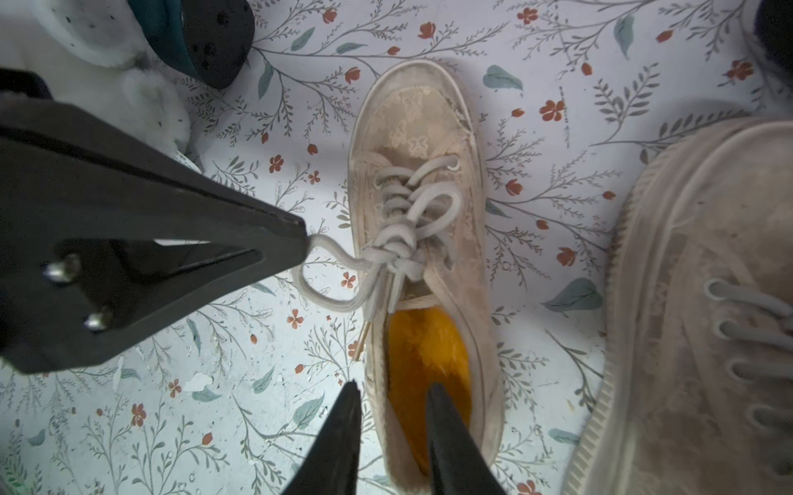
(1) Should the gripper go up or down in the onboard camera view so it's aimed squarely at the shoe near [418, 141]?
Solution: Up
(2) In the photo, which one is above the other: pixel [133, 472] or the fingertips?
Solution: The fingertips
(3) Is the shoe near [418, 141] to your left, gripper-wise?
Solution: No
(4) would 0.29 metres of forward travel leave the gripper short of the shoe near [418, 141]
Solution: No
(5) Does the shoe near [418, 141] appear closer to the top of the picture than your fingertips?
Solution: Yes
